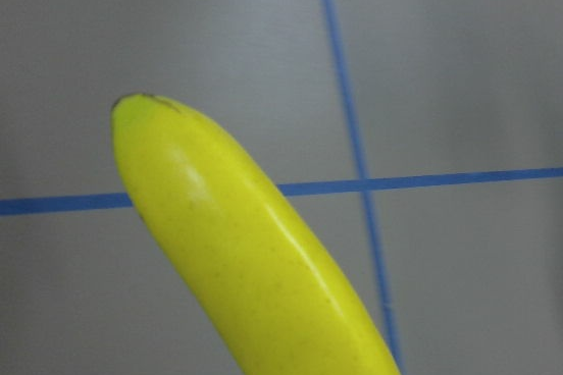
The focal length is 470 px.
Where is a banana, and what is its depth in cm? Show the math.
Pixel: (296, 326)
Endpoints: (211, 320), (327, 254)
Apparent span = √((327 - 211)² + (320 - 254)²) = 133 px
Real span ≈ 3.6 cm
Distance = focal length × real span / apparent span = 470 × 3.6 / 133 = 12.7 cm
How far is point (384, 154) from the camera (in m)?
0.42
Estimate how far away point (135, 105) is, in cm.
13.8
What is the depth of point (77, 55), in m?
0.32
